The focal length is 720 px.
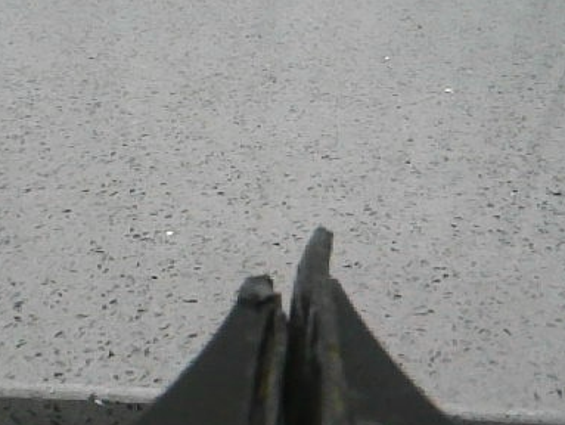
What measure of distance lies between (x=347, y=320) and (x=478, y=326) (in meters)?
0.123

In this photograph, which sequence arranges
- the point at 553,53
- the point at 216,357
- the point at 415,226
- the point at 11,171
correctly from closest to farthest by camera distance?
the point at 216,357 → the point at 415,226 → the point at 11,171 → the point at 553,53

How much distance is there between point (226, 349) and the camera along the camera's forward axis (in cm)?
9.5

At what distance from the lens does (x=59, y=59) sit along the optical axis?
37.7 centimetres

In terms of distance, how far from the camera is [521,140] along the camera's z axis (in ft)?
1.037

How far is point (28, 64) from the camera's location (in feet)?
1.212

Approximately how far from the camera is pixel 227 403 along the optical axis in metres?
0.080

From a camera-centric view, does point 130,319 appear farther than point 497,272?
No

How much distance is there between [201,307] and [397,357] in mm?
59

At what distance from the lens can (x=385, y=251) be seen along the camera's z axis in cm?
24.4

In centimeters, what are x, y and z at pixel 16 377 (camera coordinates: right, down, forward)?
(-6.9, 4.2, 19.4)

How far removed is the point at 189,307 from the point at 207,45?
8.76 inches

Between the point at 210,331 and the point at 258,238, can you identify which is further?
the point at 258,238

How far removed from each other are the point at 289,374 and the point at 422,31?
361 mm

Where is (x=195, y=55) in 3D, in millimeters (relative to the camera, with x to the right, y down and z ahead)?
(-47, -85, 389)

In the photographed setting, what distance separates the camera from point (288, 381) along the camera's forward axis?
11.2 centimetres

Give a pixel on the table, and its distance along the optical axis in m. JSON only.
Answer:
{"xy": [270, 109], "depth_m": 0.334}

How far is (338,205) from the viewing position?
267 millimetres
